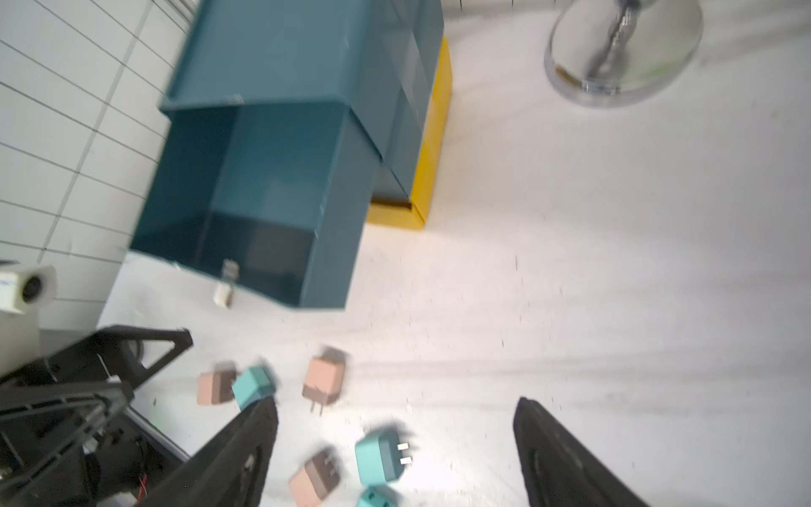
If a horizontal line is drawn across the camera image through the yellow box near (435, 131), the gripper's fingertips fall below it.
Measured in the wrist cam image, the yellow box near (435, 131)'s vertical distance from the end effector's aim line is 6 cm up.
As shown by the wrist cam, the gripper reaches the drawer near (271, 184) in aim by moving up.
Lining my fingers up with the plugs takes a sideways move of 9 cm to the left.
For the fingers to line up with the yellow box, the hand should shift 5 cm to the right.
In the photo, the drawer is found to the left of the gripper.
